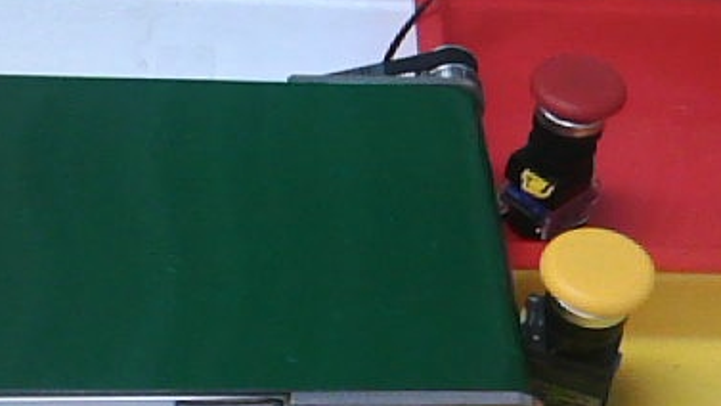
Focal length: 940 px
### Which would the camera see as farther away: the yellow cap or the red button?
the red button

### How wide is the yellow cap where the fingers would close on it? A rough figure will do.
about 37 mm

### Looking at the red button, how wide is it? A rough figure will do.
about 37 mm

### I'd like to know the distance between the red button at (578, 89) and the yellow cap at (595, 269). A rough figure will do.
about 94 mm

